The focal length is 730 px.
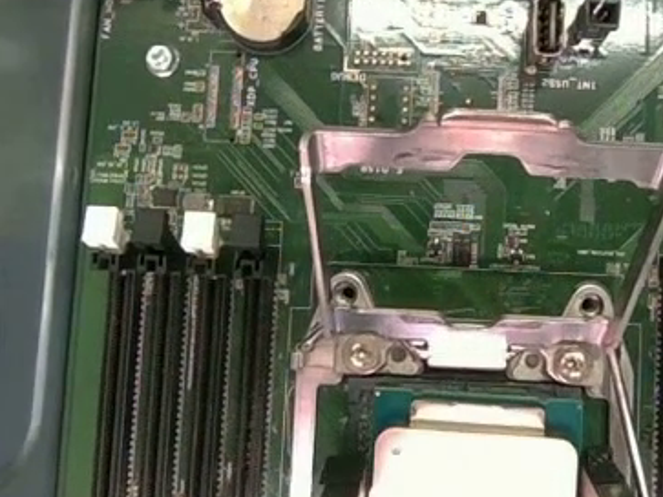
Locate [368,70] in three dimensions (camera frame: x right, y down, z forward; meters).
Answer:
(0.009, -0.042, 0.168)

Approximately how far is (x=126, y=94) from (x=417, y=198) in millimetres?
72

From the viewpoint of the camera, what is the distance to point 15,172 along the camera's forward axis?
6.09 inches

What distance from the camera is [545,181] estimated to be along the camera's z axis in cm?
16.2

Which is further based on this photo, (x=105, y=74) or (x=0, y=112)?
(x=105, y=74)

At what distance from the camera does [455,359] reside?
15.9cm

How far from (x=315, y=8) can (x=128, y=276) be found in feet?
0.25

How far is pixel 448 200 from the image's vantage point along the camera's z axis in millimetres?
165

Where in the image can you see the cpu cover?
(492, 147)

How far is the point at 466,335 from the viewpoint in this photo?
0.16 m

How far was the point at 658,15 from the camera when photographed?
0.16 meters

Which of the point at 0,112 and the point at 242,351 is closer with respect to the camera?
the point at 0,112

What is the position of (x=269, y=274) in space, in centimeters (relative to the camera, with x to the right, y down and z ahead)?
(-1.4, 0.6, 16.9)

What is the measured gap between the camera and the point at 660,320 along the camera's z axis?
0.514 ft

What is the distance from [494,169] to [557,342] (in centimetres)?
4.2

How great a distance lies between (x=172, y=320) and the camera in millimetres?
170

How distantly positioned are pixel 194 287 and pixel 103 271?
0.02 meters
